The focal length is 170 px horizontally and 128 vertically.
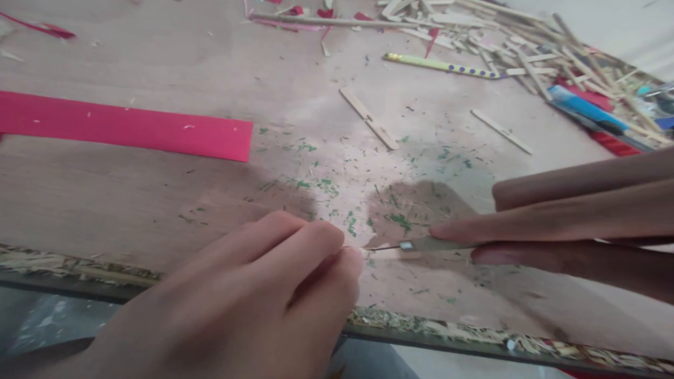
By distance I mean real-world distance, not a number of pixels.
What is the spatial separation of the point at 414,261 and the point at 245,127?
18.8cm

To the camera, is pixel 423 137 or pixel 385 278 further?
pixel 423 137

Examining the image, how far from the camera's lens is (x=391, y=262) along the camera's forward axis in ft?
0.463

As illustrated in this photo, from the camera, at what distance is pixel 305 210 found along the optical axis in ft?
0.417

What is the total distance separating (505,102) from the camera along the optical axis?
245 mm

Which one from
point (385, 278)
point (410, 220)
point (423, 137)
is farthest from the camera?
point (423, 137)

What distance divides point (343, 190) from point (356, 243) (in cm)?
5.3

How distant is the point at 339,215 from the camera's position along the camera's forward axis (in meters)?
0.135

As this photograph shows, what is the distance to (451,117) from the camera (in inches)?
8.11

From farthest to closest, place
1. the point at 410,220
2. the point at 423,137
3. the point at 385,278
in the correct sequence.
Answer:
the point at 423,137 > the point at 410,220 > the point at 385,278

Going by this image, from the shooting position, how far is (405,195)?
0.528ft

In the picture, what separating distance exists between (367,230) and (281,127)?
12.8 centimetres

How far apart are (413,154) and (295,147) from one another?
0.361 feet

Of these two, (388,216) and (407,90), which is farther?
(407,90)

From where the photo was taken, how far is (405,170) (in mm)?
168

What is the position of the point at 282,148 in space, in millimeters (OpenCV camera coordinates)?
(-43, -43, 131)

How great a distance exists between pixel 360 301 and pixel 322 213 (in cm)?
8.2

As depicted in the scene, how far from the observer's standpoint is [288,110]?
0.462 feet

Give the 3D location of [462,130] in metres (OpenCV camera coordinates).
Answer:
(0.127, -0.081, 0.206)

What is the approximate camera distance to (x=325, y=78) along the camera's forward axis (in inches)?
6.41

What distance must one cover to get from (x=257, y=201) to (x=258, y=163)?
37 millimetres

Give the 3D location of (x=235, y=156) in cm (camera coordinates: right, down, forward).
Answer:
(-7.4, -3.2, 11.5)
